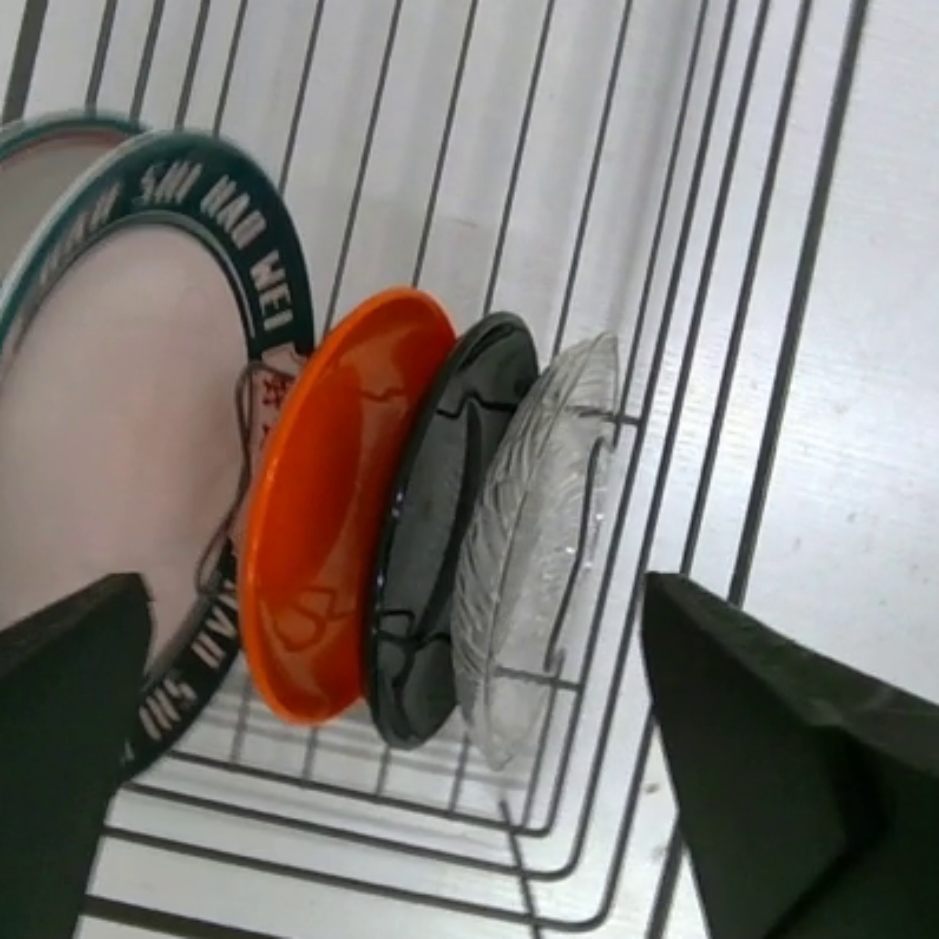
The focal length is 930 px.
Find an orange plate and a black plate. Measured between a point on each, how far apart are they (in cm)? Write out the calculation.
Orange plate: at (336, 442), depth ≈ 28.5 cm
Black plate: at (489, 373), depth ≈ 28.2 cm
Difference in the image plane ≈ 5.1 cm
Depth difference = 28.5 - 28.2 = 0.3 cm
Total distance = sqrt(difference in the image plane^2 + depth difference^2) = sqrt(5.1^2 + 0.3^2) = 5.1 cm
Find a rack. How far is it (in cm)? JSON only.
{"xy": [567, 123], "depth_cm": 39.0}
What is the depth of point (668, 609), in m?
0.130
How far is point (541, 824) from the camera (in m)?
0.394
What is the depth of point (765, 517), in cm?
39.3
